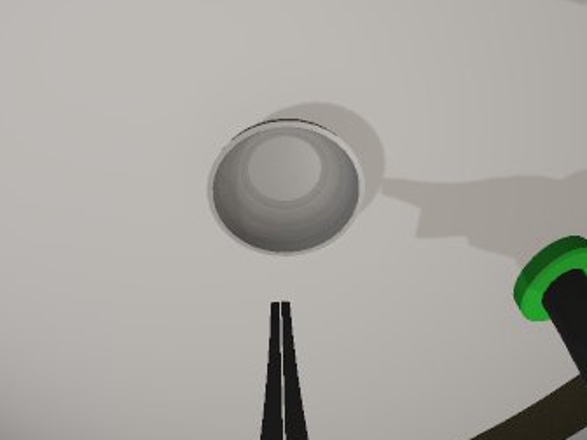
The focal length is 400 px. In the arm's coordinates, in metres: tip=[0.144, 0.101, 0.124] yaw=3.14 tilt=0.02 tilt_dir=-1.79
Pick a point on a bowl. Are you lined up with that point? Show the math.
Bowl: at (285, 187)
Going straight down, the gripper lands at: (276, 168)
Gap right in the picture ≈ 0.005 m
Gap up in the picture ≈ -0.013 m
Picture right, in the arm's axes = (cos(yaw), sin(yaw)) = (cos(3.14), sin(3.14)) = (-1.000, 0.002)
Picture up, in the arm's axes = (-sin(yaw), cos(yaw)) = (-0.002, -1.000)
Move = gap right · picture right + gap up · picture up = 0.005 · (-1.000, 0.002) + (-0.013) · (-0.002, -1.000) = (-0.005, 0.013) m
New position = tip + move = (0.144, 0.101) + (-0.005, 0.013) = (0.139, 0.114) m
Distance to move = √((-0.005)² + 0.013²) = 0.014 m
Lined up (within 0.02 m)? 0.014 < 0.02, so yes
